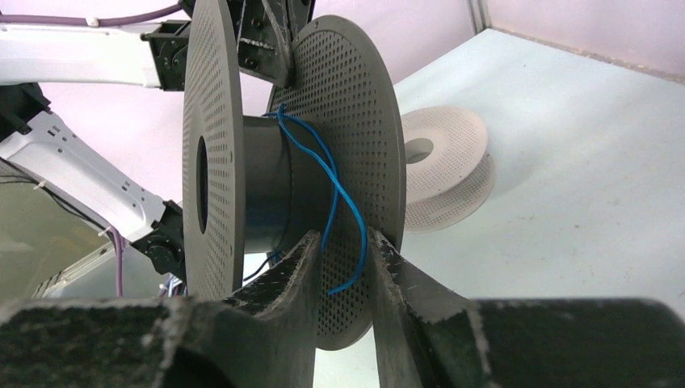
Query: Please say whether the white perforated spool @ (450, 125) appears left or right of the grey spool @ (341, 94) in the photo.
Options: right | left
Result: right
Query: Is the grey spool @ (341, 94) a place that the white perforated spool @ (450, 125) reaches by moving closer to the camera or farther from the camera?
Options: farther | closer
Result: closer
